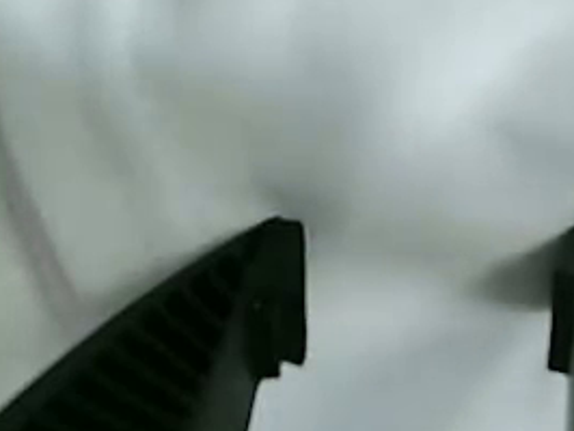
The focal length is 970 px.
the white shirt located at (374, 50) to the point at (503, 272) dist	3.6 cm
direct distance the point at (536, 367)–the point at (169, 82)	6.3 cm
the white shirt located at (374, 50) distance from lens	12.3 cm
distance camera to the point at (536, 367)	13.4 cm
